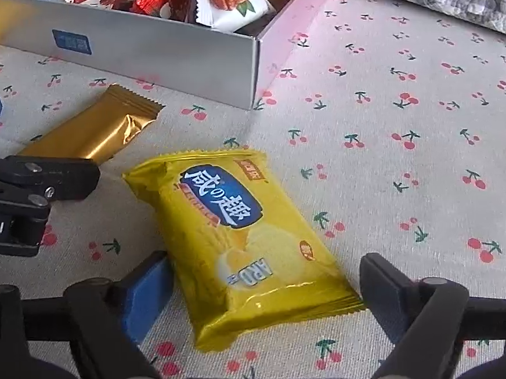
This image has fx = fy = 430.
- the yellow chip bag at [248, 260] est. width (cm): 4.6
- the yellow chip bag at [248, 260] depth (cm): 12.8
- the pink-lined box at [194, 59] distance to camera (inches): 8.8
